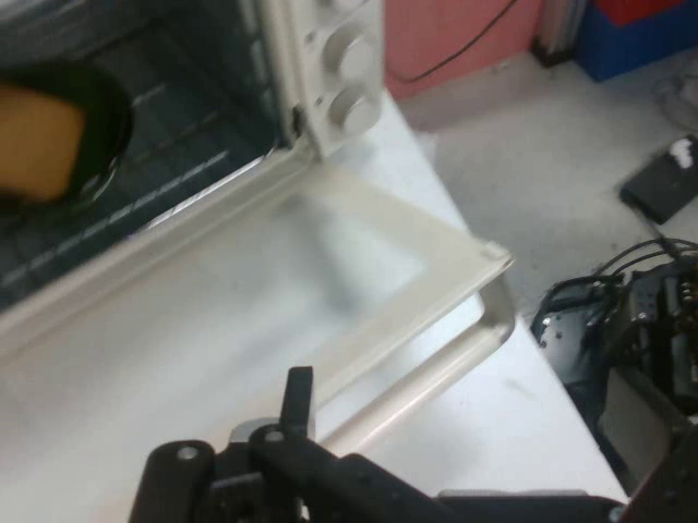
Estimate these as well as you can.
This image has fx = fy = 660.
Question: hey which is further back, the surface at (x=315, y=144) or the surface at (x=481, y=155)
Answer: surface at (x=481, y=155)

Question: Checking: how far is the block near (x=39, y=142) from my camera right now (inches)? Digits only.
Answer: 20.7

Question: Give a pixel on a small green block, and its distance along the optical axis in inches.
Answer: Can't see any small green block.

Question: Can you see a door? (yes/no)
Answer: Yes.

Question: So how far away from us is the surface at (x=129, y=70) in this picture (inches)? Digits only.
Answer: 25.5

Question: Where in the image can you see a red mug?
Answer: No red mug in this image.

